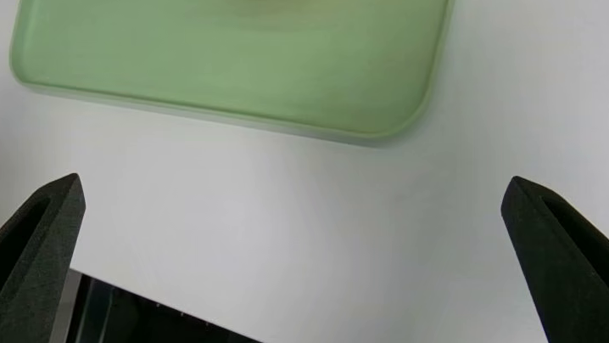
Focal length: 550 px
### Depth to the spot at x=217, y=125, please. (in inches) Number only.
15.7

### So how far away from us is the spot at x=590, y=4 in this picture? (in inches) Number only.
12.6

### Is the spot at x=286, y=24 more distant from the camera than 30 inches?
no

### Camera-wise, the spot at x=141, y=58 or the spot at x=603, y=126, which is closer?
spot at x=603, y=126

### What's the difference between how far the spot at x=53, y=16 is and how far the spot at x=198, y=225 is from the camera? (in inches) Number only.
3.6

